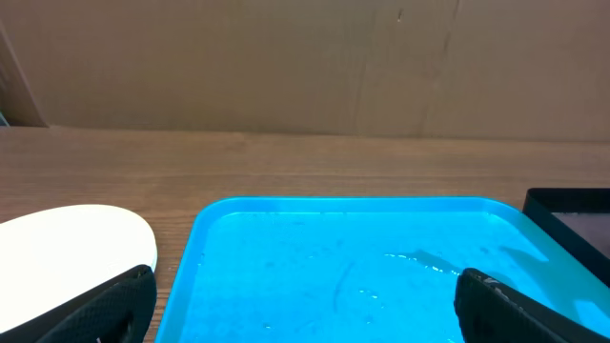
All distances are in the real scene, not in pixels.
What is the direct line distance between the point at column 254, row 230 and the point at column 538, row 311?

~31 cm

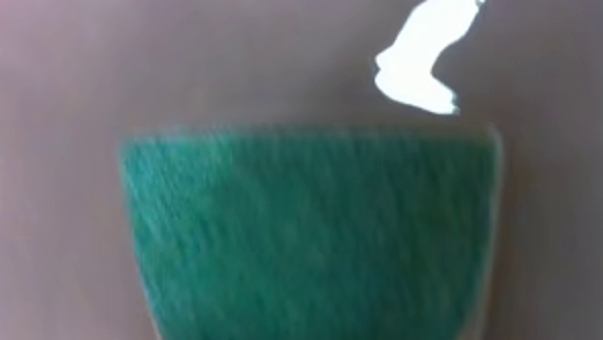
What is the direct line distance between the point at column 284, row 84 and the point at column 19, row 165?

~5 cm

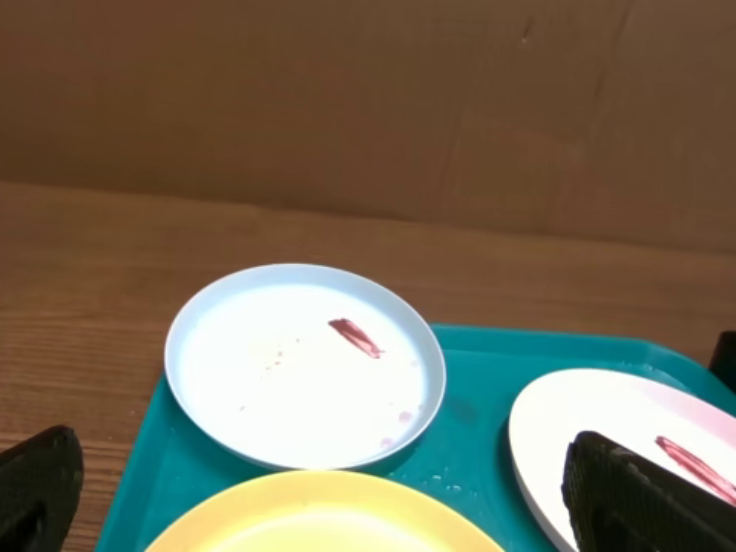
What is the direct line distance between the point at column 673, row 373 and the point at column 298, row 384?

~30 cm

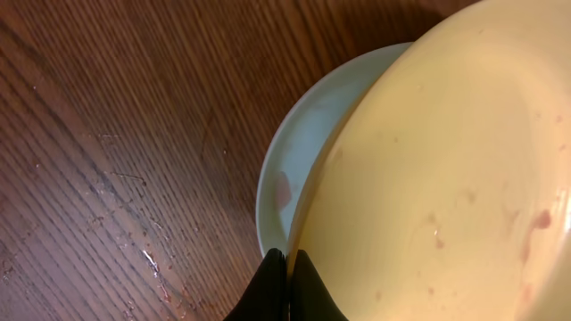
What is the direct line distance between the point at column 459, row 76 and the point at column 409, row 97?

~3 cm

